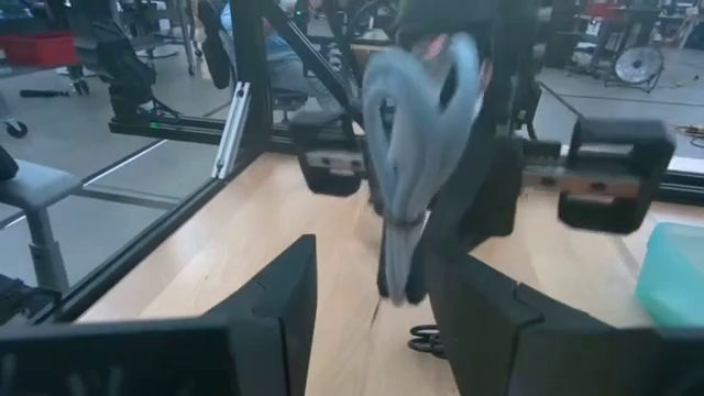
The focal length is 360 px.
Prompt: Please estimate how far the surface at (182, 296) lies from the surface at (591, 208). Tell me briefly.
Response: Around 30.5 cm.

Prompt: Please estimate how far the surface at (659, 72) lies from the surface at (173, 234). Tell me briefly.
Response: Around 511.7 cm.

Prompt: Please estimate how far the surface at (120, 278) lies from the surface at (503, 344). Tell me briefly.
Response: Around 36.2 cm.

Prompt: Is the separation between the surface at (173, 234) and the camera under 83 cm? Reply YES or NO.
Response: YES.

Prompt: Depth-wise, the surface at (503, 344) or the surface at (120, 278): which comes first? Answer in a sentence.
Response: Pretty sure it's the surface at (503, 344).

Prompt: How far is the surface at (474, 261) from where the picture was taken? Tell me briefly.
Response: 8.5 cm from the camera.

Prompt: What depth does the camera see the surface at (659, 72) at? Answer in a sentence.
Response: Its depth is about 381.4 cm.

